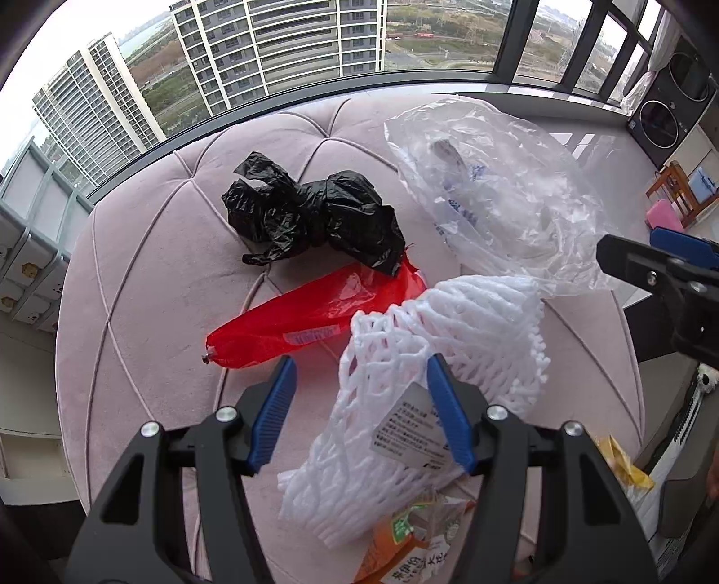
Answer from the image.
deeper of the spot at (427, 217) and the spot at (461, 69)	The spot at (461, 69).
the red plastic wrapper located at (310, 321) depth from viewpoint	16 centimeters.
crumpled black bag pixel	(314, 215)
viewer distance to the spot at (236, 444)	7 centimeters.
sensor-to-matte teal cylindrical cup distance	Not found.
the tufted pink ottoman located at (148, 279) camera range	19 centimeters.
